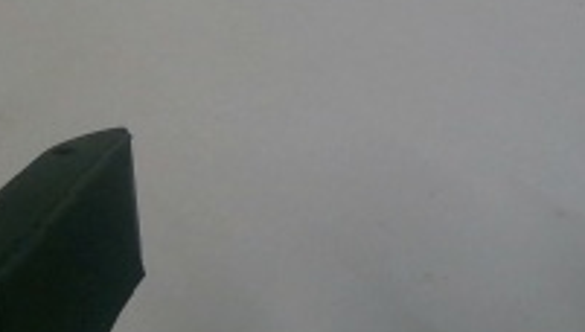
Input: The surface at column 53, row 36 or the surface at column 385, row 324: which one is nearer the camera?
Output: the surface at column 385, row 324
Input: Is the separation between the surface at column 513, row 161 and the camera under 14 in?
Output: yes
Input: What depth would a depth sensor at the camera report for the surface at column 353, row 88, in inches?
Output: 7.0 in
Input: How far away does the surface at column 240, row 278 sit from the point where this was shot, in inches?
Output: 5.6 in
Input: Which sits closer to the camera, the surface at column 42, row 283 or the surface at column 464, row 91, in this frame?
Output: the surface at column 42, row 283
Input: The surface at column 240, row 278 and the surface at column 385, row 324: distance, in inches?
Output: 1.3 in
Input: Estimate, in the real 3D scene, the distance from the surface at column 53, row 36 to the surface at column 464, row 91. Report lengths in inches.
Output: 5.1 in
